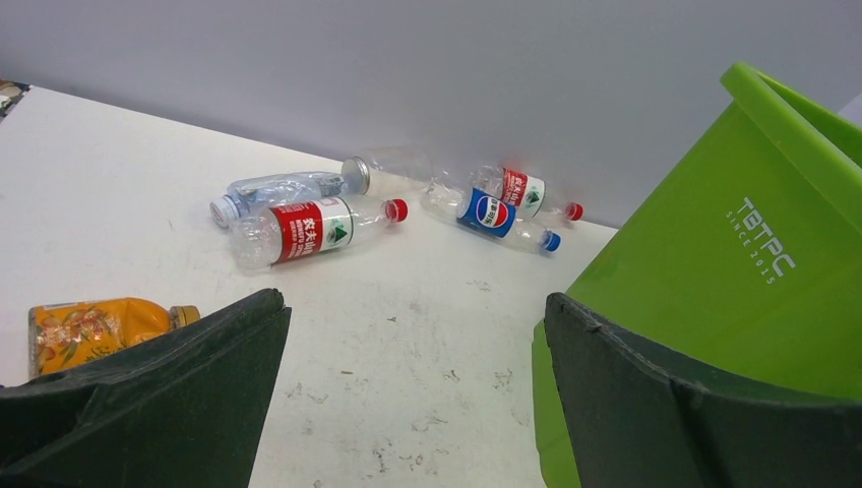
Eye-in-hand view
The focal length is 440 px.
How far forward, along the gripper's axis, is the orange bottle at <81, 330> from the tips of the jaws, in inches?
approximately 3.0 inches

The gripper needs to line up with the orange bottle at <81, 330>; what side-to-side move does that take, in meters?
left: 0.258 meters

